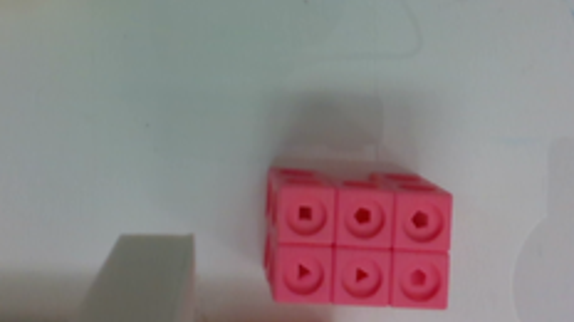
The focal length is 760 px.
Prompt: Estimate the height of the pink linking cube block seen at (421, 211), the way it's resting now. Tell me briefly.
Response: Its top is 0.040 meters up.

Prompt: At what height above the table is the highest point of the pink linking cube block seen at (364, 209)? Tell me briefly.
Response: Its top is 0.039 meters up.

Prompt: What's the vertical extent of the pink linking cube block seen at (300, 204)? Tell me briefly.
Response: It stands 0.039 meters high.

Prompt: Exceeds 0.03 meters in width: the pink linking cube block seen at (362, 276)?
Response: No.

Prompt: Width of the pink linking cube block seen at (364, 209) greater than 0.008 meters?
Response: Yes.

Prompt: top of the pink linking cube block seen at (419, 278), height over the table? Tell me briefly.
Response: Its top is 0.040 meters up.

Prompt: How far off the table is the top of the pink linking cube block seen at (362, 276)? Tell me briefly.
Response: It reaches 0.040 meters.

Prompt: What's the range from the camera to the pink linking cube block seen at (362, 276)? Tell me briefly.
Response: The camera is 0.257 meters from the pink linking cube block seen at (362, 276).

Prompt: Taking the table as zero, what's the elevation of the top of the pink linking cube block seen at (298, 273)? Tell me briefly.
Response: It reaches 0.040 meters.

